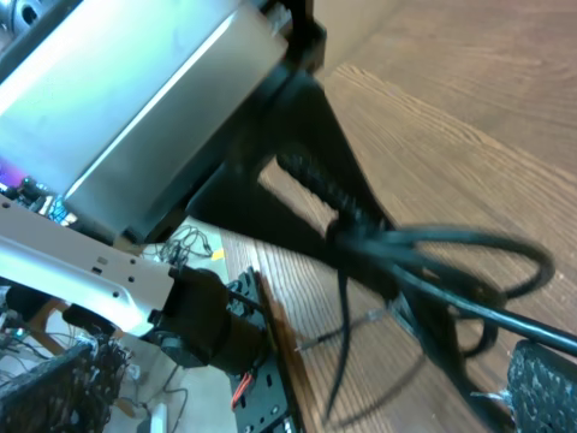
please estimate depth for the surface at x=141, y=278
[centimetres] About 38.3 centimetres.
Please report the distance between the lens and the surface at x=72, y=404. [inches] About 3.1 inches.
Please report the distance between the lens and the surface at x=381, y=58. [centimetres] About 77.4 centimetres.
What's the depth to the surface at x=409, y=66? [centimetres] About 68.3 centimetres.
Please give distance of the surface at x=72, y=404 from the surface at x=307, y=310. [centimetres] About 43.2 centimetres.
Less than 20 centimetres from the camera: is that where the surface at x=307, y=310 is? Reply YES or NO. NO.
